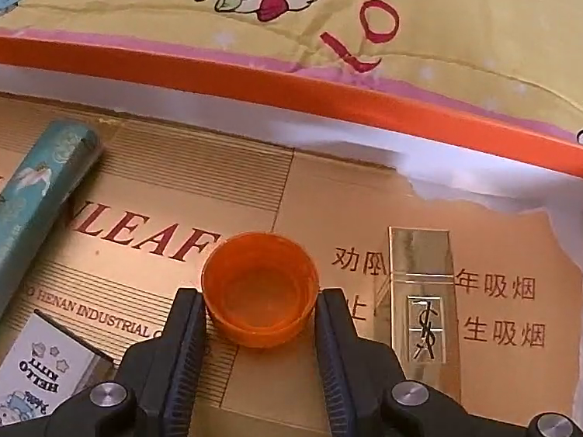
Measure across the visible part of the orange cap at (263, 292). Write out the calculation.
Actual span ~ 3.1 cm
Edges: (242, 233), (283, 345)
Apparent span = sqrt((283 - 242)**2 + (345 - 233)**2) = 119 px
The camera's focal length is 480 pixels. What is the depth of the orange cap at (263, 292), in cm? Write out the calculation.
Depth = focal length * actual span / apparent span = 480 * 3.1 / 119 = 12.5 cm
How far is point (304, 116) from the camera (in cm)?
14.3
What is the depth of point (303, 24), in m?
0.195
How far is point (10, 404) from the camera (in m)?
0.099
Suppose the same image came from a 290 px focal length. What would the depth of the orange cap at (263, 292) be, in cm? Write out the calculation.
Depth = focal length * actual span / apparent span = 290 * 3.1 / 119 = 7.6 cm
